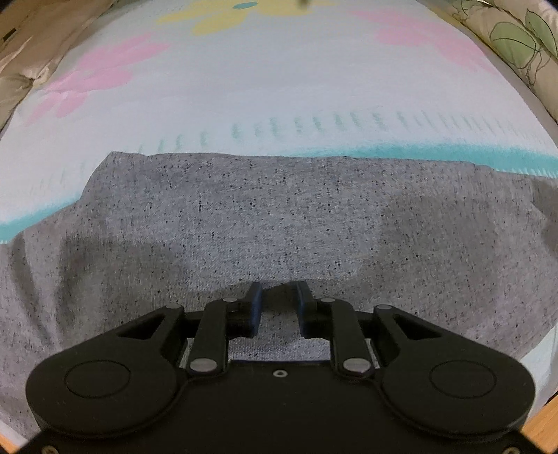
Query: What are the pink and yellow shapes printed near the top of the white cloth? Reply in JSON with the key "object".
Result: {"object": "flowers"}
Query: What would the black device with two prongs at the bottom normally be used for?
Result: Gripping and picking things up
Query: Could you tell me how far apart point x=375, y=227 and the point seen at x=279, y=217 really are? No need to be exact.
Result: 67 mm
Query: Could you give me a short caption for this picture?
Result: A grey piece of fabric lies spread out over a white cloth decorated with flowers.
